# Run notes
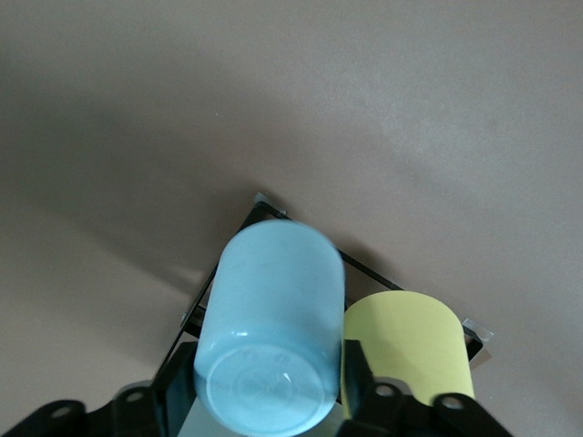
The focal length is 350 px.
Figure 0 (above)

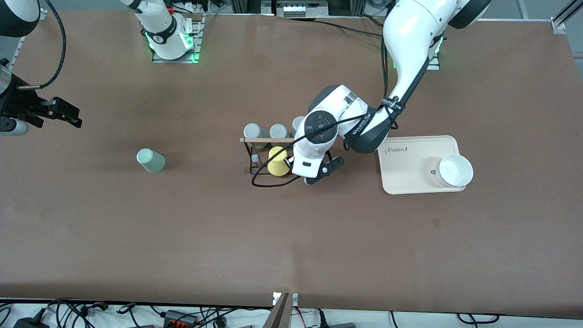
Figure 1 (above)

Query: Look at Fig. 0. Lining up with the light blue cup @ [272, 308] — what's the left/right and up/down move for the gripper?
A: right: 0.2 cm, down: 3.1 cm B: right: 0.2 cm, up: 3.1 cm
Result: B
